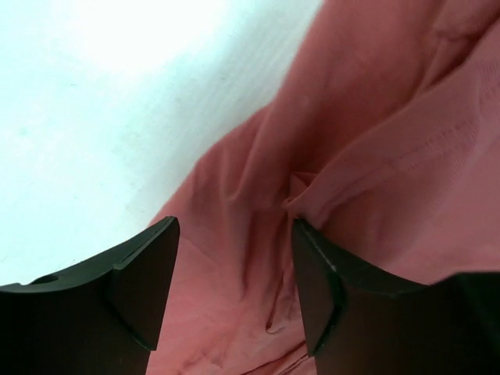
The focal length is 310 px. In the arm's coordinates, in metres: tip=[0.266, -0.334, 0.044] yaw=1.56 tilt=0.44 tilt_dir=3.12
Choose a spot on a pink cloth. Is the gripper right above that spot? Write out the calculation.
Pink cloth: at (373, 144)
Going straight down, the gripper lands at: (233, 219)
Gap right in the image: about 0.061 m
Gap up in the image: about 0.042 m
Image right, in the arm's axes = (cos(yaw), sin(yaw)) = (cos(1.56), sin(1.56)) = (0.011, 1.000)
Image up, in the arm's axes = (-sin(yaw), cos(yaw)) = (-1.000, 0.011)
Move = gap right * image right + gap up * image up = 0.061 * (0.011, 1.000) + 0.042 * (-1.000, 0.011) = (-0.041, 0.061) m
Target = tip + move = (0.266, -0.334) + (-0.041, 0.061) = (0.225, -0.273) m
Length of the move = sqrt((-0.041)^2 + 0.061^2) = 0.073 m
Lined up (within 0.02 m)? 0.073 >= 0.02, so no
